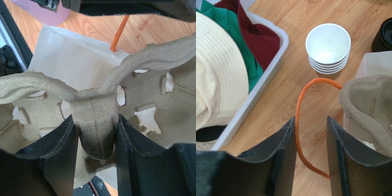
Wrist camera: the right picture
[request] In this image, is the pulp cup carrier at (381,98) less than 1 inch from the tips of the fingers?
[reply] nope
